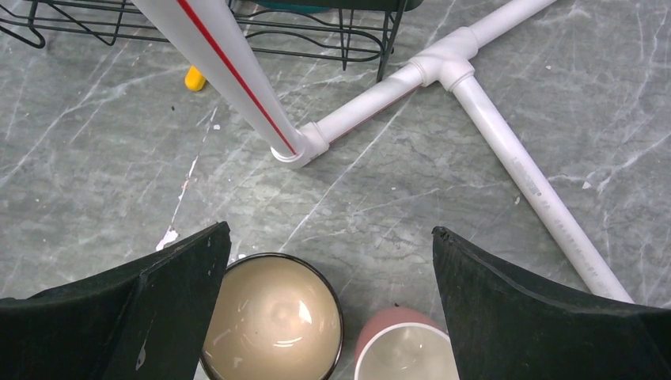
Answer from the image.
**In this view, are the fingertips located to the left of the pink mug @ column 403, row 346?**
yes

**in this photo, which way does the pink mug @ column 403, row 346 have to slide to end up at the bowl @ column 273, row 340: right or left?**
left

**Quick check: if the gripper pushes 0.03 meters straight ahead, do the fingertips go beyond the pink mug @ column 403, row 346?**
yes

